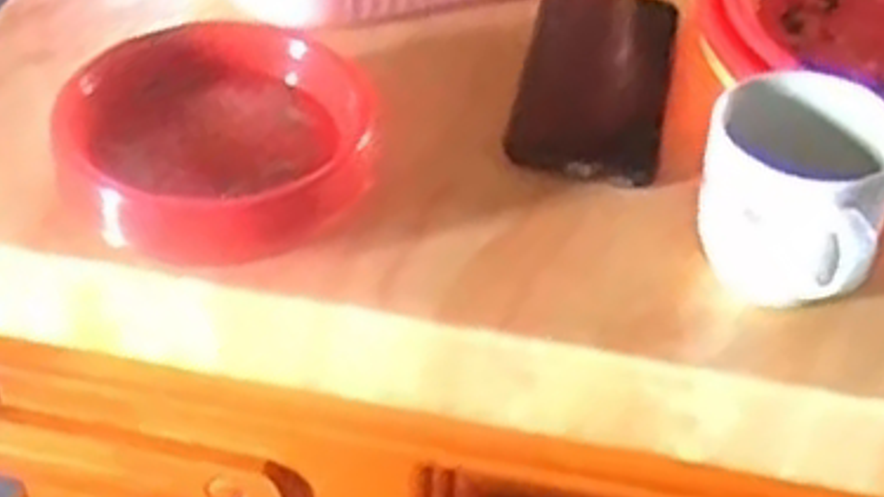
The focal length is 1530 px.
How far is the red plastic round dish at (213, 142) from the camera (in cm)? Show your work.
Endpoints: (49, 142), (377, 142)
Real span: about 15.0 cm
Span in pixels = 377 - 49 = 328 px
Distance from the camera = focal length * real span / span in pixels = 1530 * 15.0 / 328 = 70.0 cm
